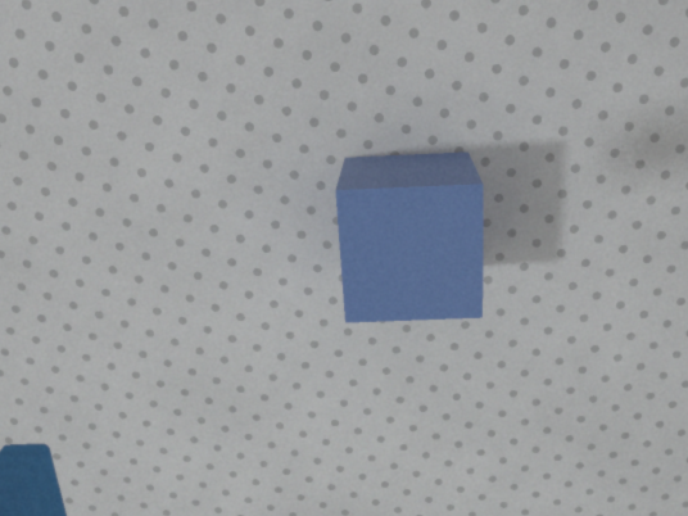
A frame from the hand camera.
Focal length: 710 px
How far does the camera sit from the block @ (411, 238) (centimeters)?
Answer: 21.8 centimeters.
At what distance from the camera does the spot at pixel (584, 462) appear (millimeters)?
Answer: 296 millimeters.
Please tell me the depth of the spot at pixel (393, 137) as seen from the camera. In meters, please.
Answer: 0.252 meters.
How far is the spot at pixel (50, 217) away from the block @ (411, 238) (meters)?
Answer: 0.142 meters.
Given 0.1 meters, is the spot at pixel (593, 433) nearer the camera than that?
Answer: Nope.
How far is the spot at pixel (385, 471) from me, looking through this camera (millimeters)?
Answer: 303 millimeters.
